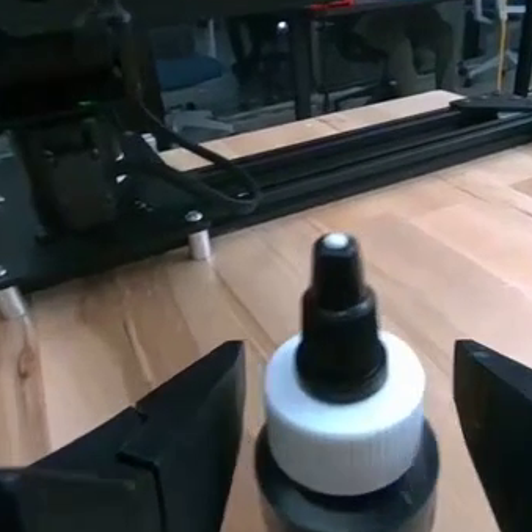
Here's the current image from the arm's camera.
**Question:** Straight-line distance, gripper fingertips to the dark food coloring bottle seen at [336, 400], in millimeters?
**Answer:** approx. 26 millimeters

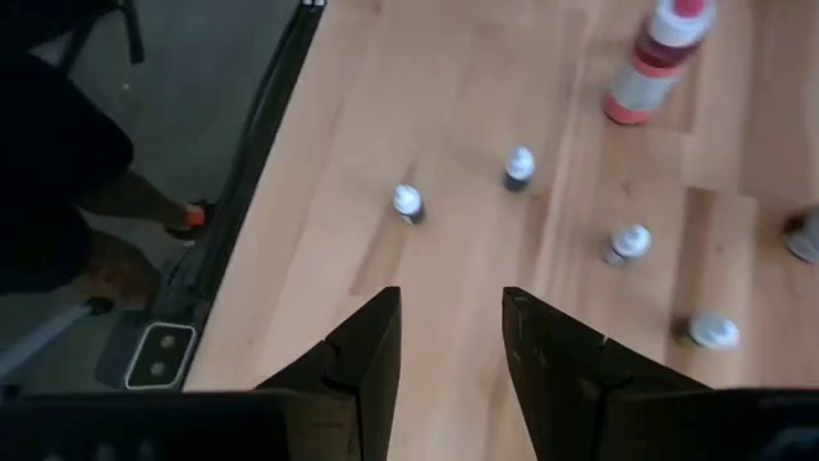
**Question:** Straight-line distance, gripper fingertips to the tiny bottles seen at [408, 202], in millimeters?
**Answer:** approx. 174 millimeters

